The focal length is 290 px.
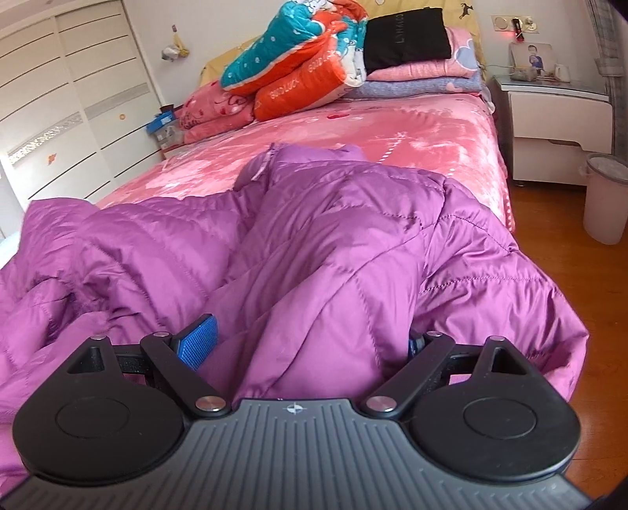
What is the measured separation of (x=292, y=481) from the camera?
0.042 metres

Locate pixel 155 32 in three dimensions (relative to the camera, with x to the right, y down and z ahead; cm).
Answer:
(-126.2, -188.8, 167.4)

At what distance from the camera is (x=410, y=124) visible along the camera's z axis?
63.6cm

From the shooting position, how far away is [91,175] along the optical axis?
1.828m

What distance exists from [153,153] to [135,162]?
0.646 feet

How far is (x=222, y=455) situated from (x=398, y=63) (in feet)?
3.847

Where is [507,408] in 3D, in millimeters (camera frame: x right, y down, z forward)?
(48, 36, 50)

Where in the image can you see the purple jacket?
(314,243)

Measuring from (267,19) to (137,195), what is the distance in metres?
1.333

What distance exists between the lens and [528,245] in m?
0.776

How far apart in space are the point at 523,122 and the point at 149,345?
47.78 inches

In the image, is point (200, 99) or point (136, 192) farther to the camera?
point (200, 99)

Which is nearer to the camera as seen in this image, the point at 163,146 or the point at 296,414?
the point at 296,414

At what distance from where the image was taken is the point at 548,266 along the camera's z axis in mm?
686

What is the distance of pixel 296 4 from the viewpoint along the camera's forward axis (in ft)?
2.502

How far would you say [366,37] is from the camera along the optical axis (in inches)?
36.45

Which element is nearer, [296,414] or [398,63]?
[296,414]

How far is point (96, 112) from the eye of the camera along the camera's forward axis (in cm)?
175.1
